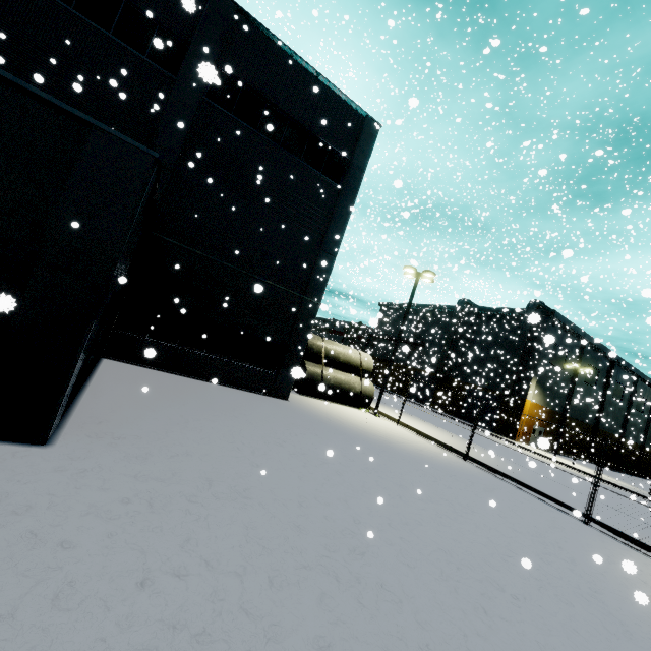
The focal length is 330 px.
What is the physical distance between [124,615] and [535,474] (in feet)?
68.7

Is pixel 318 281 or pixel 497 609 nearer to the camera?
pixel 497 609

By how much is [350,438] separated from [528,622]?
313 inches

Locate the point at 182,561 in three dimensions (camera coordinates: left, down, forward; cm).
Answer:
(164, 271, 372)

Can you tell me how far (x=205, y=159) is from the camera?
13.4m

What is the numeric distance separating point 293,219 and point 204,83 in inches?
243

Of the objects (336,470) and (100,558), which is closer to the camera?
(100,558)

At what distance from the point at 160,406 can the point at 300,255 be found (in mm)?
9548

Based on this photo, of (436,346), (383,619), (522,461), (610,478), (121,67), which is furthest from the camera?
(436,346)

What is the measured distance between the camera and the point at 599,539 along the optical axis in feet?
33.6

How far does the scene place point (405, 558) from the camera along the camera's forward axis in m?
5.38

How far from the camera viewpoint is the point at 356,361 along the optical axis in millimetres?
22203

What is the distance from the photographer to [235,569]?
3.89m

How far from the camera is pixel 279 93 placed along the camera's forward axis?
1464 cm

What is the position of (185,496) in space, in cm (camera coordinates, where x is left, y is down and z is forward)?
(216, 265, 504)

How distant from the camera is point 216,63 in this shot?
13.3 meters

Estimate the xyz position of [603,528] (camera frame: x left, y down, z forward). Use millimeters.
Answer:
(-10243, 7472, 11984)

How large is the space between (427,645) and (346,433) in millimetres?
9405

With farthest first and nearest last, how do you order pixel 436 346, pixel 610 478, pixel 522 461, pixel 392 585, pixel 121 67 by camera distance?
pixel 436 346, pixel 610 478, pixel 522 461, pixel 121 67, pixel 392 585

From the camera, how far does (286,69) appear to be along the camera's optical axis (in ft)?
48.2

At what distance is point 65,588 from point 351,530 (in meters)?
4.11

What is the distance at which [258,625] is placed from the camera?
3252 millimetres

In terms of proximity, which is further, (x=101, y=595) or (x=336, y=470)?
(x=336, y=470)
